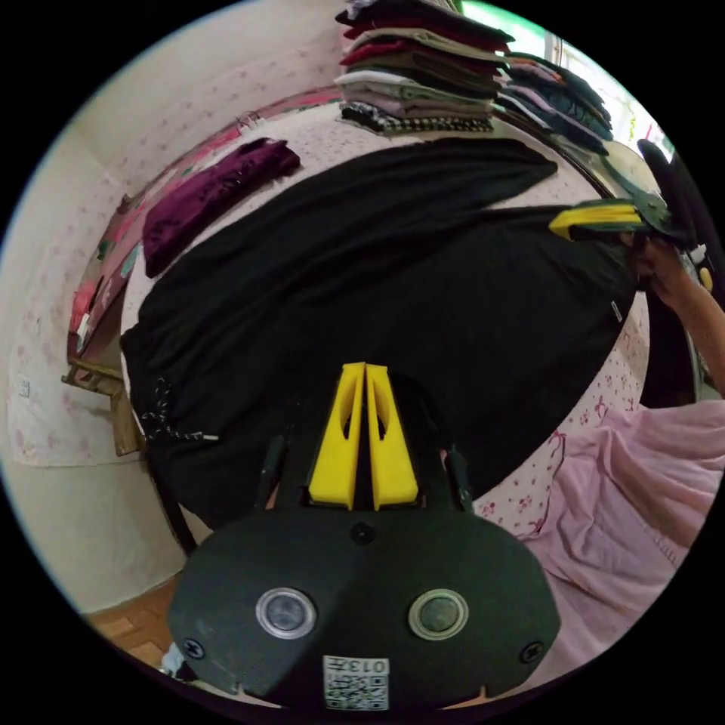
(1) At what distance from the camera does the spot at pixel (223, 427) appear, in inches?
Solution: It's 9.3 inches away.
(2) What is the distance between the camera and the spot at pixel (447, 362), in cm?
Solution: 22.6 centimetres from the camera.
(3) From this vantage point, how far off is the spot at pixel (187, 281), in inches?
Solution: Close to 11.0 inches.
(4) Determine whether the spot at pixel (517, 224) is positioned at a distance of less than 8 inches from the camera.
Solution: no
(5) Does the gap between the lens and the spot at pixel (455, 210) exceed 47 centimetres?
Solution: no
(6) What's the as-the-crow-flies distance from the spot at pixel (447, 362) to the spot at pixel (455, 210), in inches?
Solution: roughly 10.0 inches
